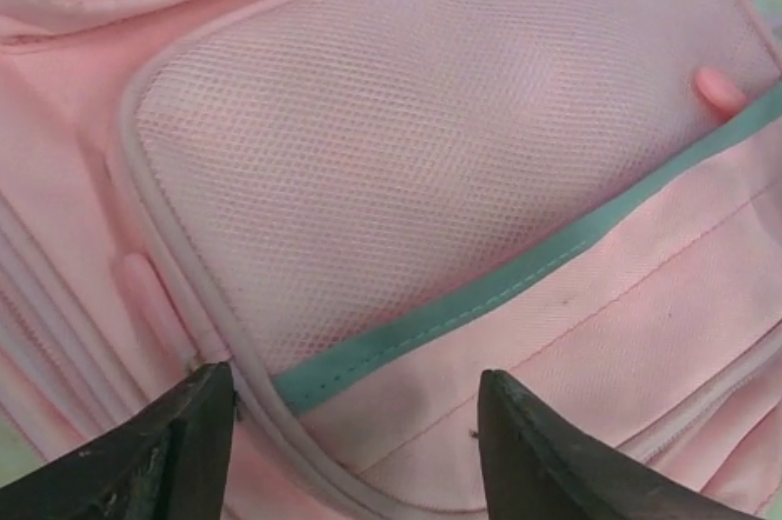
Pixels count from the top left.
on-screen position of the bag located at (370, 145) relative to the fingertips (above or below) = above
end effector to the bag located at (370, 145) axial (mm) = 61
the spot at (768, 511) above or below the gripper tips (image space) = below
